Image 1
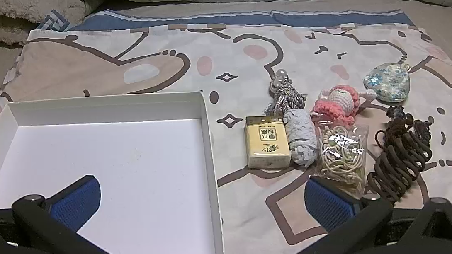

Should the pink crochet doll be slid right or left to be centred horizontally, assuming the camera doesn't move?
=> left
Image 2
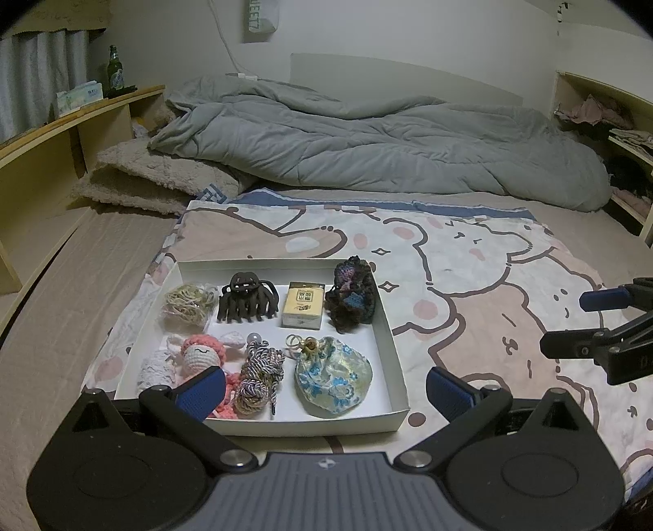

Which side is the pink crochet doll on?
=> left
